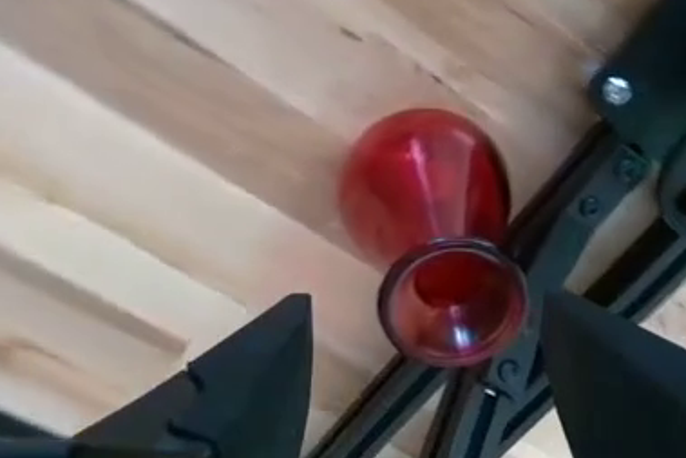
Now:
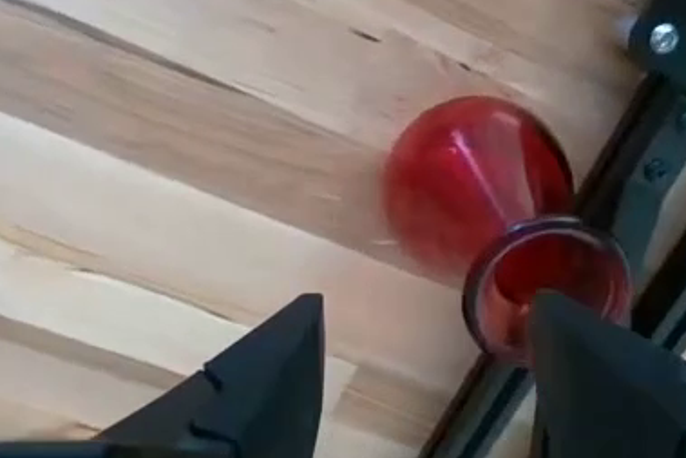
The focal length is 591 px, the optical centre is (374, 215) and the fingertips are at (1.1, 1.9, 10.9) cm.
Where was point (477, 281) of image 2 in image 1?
[394, 283]
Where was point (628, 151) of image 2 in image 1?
[570, 184]
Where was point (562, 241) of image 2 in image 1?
[476, 260]
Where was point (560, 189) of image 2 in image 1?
[493, 210]
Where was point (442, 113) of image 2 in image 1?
[406, 119]
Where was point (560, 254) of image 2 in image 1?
[474, 271]
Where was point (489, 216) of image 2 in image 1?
[423, 223]
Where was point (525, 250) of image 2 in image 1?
[442, 262]
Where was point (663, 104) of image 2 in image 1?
[607, 148]
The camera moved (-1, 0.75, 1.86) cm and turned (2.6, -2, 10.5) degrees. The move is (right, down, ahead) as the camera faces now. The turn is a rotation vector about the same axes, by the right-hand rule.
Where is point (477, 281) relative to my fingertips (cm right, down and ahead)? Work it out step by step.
Same point in image 1: (394, 283)
Lens distortion: small
Corrected for the turn = (394, 283) rotated by (-2.6, 2, -10.5) degrees = (429, 304)
Disparity in x = 429 - 477 = -48 px
Pixels from centre = 429 - 374 = 55 px
Depth = (focal length · move right - pixels from centre · move ahead) / disparity = (591 · (-1) - 55 · 1.86) / (-48) = (-591 - 102.3) / (-48) = -693.3 / (-48) = 14.4 cm
Right of the camera = (x - centre x) · depth / focal length = (477 - 374) · 14.4 / 591 = 2.5 cm
Down from the camera = (y - centre y) · depth / focal length = (281 - 215) · 14.4 / 591 = 1.6 cm
From the fingertips = (right, down, depth) - fingertips = (2.5, 1.6, 14.4) - (1.1, 1.9, 10.9) = (1.4, -0.3, 3.5) cm
Between the fingers? no
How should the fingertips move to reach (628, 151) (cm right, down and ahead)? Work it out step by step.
Same point in image 1: (570, 184)
Lens distortion: small
Corrected for the turn = (570, 184) rotated by (-2.6, 2, -10.5) degrees = (586, 173)
Disparity in x = 586 - 628 = -42 px
Pixels from centre = 586 - 374 = 212 px
Depth = (focal length · move right - pixels from centre · move ahead) / disparity = (591 · (-1) - 212 · 1.86) / (-42) = (-591 - 394.32) / (-42) = -985.32 / (-42) = 23.5 cm
Right of the camera = (x - centre x) · depth / focal length = (628 - 374) · 23.5 / 591 = 10.1 cm
Down from the camera = (y - centre y) · depth / focal length = (151 - 215) · 23.5 / 591 = -2.5 cm
From the fingertips = (right, down, depth) - fingertips = (10.1, -2.5, 23.5) - (1.1, 1.9, 10.9) = (9.0, -4.4, 12.6) cm
Between the fingers? no
